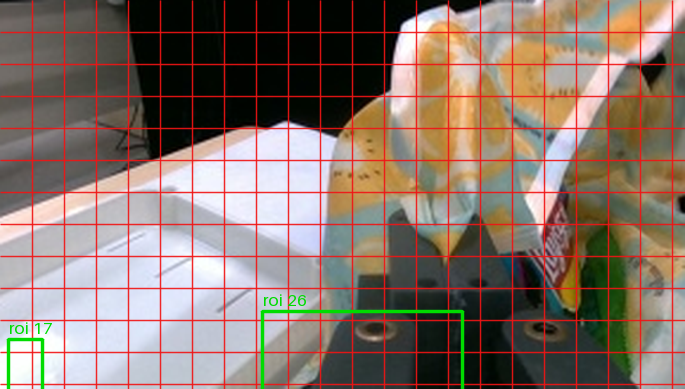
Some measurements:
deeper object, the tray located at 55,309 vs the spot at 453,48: The tray located at 55,309.
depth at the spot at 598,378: 5.8 cm.
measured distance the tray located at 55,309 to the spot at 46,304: 1.0 cm.
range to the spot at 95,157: 201.6 cm.
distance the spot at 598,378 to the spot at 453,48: 7.9 cm.
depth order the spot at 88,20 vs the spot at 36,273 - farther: The spot at 88,20.
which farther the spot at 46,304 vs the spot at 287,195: The spot at 287,195.
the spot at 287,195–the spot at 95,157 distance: 172.7 cm.
